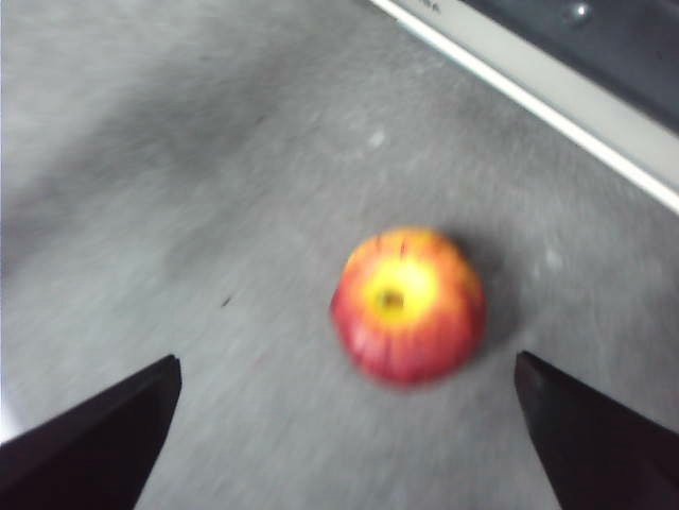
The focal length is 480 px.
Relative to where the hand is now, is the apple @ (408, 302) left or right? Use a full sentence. Relative to the gripper, the apple @ (408, 302) is on the right.
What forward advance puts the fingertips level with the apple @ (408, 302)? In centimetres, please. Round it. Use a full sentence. Along the tool axis, the apple @ (408, 302) sits beyond the tool tip by 8 cm.
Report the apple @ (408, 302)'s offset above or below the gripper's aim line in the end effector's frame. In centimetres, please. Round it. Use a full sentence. The up/down offset of the apple @ (408, 302) from the tool axis, in the gripper's own frame, is 2 cm down.
